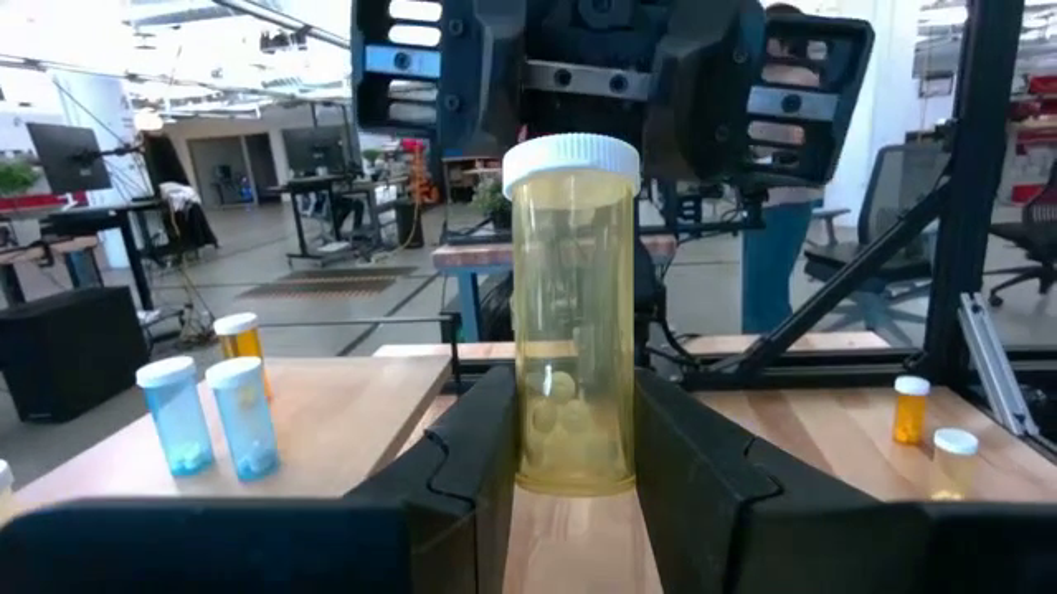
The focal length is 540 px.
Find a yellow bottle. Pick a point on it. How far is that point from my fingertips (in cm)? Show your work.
Where the fingertips would meet: pixel (581, 394), depth ~ 11.0 cm
Yellow bottle: pixel (568, 322), depth ~ 10.2 cm
Ahead = object depth - fingertip depth = 10.2 - 11.0 = -0.8 cm
Right of the fingertips ~ -0.3 cm
Down from the fingertips ~ -1.5 cm
Distance = sqrt(ahead**2 + right**2 + down**2) = sqrt((-0.8)**2 + (-0.3)**2 + (-1.5)**2) = 1.7 cm
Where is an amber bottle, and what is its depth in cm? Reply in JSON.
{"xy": [236, 340], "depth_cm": 36.2}
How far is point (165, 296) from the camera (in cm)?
411.6
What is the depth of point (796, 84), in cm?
18.5
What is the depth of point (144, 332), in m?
3.33
